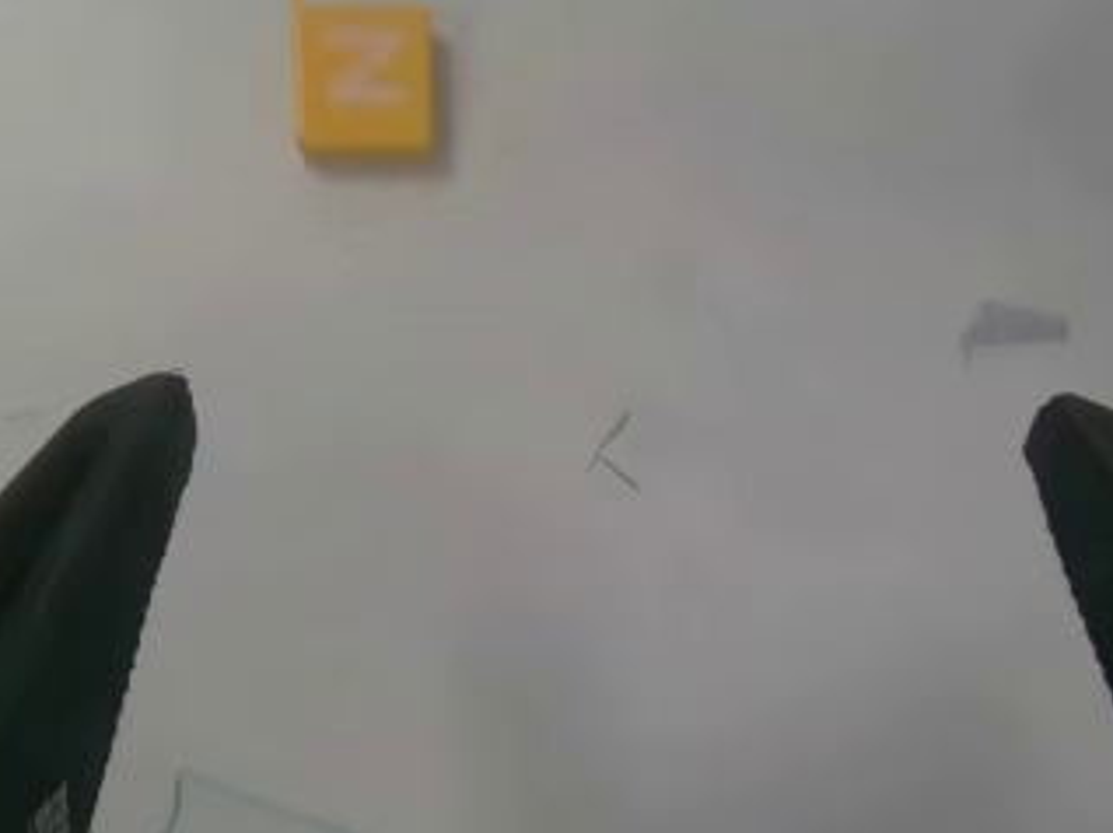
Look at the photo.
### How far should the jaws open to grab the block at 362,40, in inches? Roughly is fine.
Something like 1 inch.

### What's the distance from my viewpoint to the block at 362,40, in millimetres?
Roughly 243 millimetres from the viewpoint.

